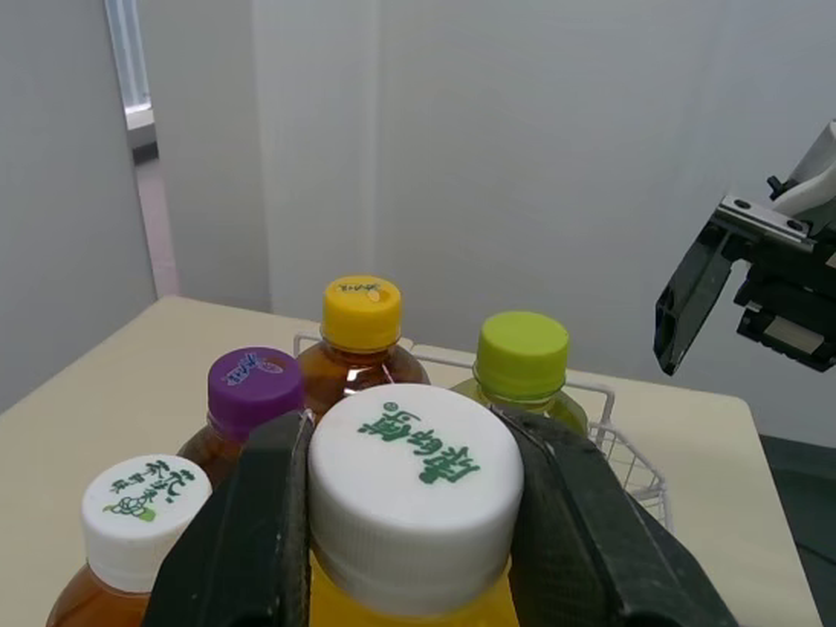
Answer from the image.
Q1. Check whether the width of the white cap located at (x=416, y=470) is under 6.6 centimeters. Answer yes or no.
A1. yes

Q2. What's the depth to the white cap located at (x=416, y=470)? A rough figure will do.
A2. about 8 centimeters

